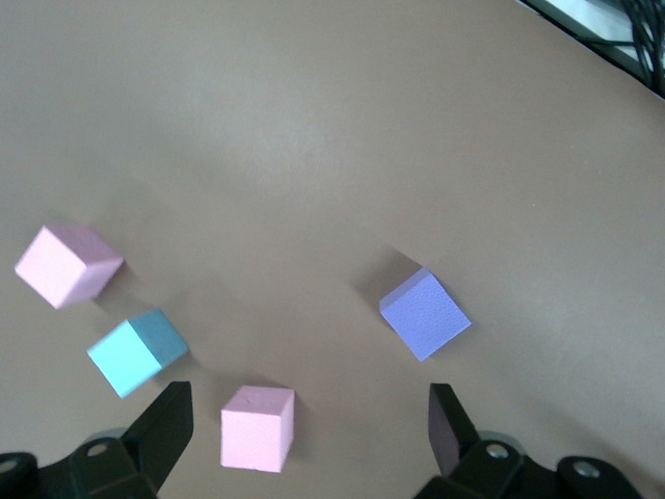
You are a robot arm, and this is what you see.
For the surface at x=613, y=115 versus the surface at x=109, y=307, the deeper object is the surface at x=109, y=307.
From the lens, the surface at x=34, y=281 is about 41.6 centimeters away.
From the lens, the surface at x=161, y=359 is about 41.9 centimeters away.
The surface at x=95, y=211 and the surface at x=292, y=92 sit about 26.8 centimeters from each other.
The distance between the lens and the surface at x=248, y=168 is 44.2 centimeters.
